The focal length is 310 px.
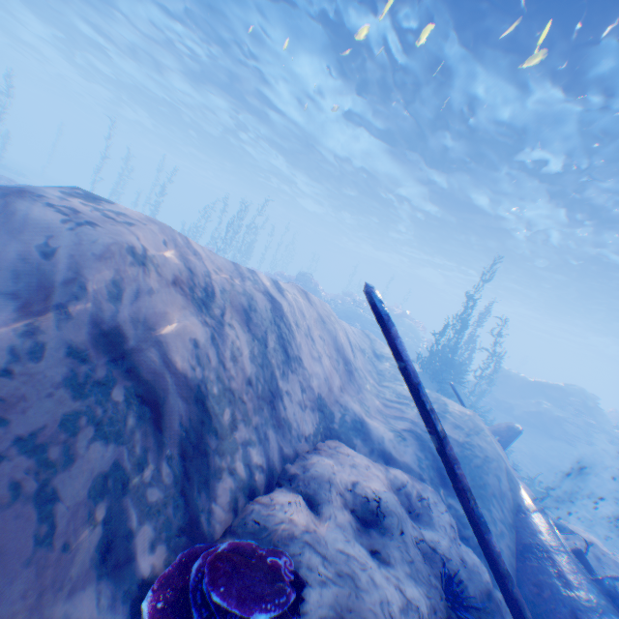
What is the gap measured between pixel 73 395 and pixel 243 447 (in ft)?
7.34

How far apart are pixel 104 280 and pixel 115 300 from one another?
230 mm

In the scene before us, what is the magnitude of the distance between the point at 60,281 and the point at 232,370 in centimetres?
226

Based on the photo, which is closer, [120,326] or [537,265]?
[120,326]

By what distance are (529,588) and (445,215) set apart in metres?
24.4

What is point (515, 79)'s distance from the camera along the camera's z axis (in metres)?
10.6

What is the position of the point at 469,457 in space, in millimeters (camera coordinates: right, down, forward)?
(3770, 3496, 7289)

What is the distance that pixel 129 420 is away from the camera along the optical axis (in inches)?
115

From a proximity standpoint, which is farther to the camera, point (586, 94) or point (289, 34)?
point (289, 34)

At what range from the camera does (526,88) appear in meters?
10.7

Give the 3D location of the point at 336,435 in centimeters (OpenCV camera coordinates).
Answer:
(53, 249, 612)

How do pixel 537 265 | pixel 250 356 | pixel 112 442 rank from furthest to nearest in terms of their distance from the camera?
pixel 537 265 > pixel 250 356 > pixel 112 442

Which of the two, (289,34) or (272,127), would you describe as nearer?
(289,34)

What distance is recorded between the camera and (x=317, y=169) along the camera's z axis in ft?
94.6

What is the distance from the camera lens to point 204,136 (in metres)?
36.0

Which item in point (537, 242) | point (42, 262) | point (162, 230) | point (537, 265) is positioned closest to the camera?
point (42, 262)

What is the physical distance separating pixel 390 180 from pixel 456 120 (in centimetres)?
978

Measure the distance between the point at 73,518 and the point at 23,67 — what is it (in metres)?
69.1

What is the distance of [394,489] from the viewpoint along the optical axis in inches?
211

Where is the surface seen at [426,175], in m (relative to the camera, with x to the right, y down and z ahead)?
(7.60, -8.73, 20.17)

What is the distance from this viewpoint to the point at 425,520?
5.17 m

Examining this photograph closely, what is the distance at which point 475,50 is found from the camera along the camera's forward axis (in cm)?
1028

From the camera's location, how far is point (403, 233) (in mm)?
36375
